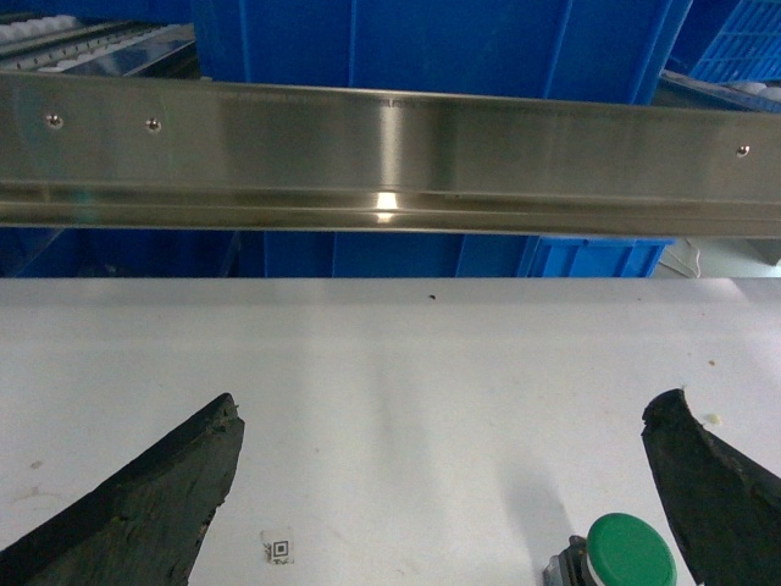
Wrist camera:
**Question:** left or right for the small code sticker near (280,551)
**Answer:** I'd say left.

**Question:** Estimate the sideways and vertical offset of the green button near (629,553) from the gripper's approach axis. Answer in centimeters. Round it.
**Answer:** The gripper should go 9 centimeters right and 13 centimeters down.

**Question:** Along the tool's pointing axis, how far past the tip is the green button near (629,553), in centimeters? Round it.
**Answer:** Approx. 5 centimeters.

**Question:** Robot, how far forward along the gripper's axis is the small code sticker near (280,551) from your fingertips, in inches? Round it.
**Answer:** 3 inches along the approach axis.

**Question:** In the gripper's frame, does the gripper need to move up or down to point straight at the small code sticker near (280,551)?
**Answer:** Go down.

